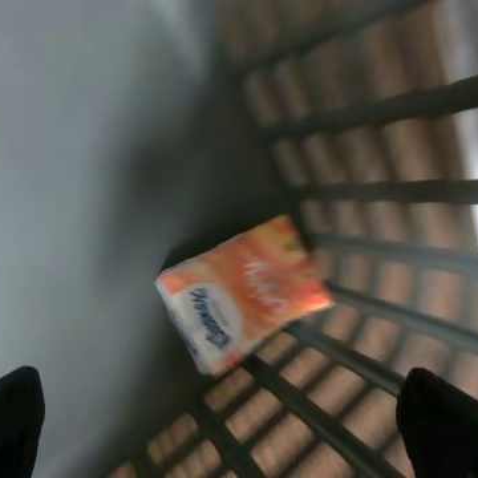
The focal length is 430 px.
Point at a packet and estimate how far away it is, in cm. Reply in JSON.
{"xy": [246, 287], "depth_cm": 20.1}
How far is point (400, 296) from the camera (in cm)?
18.9
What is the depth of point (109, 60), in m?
0.181
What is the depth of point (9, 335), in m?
0.189
